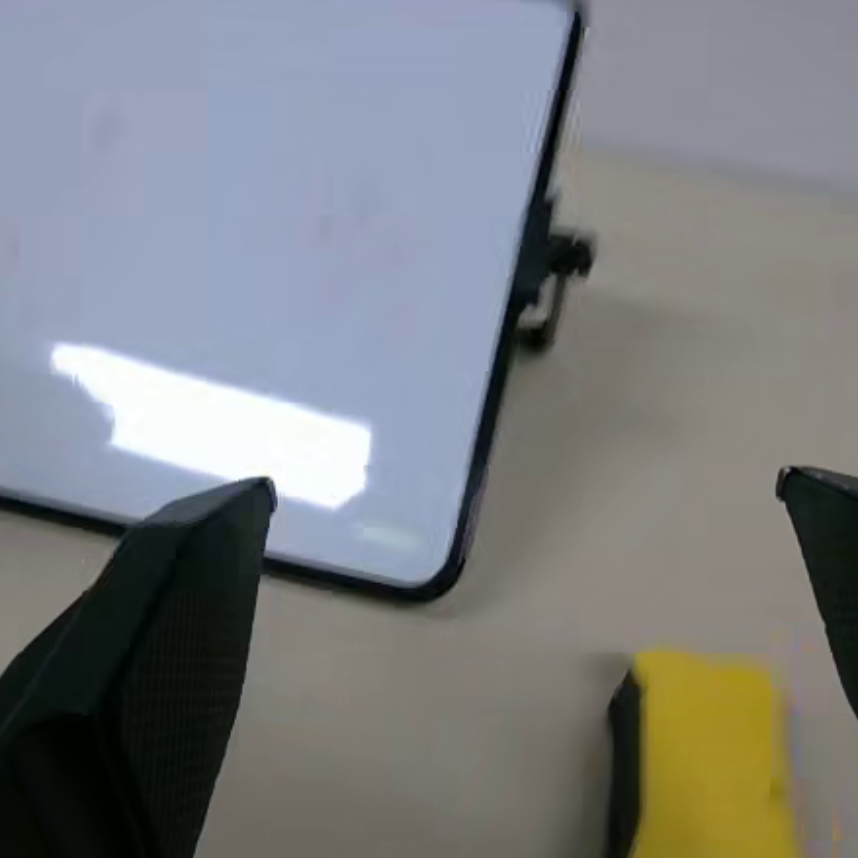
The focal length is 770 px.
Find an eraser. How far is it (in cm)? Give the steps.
Location: (706, 771)
Edges: (612, 776), (788, 776)
Span in pixels = 788 - 612 = 176 px
Real span ~ 3.7 cm
Depth = focal length * real span / span in pixels = 770 * 3.7 / 176 = 16.2 cm
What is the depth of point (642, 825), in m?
0.155
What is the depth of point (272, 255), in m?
0.221
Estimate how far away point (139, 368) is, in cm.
21.4
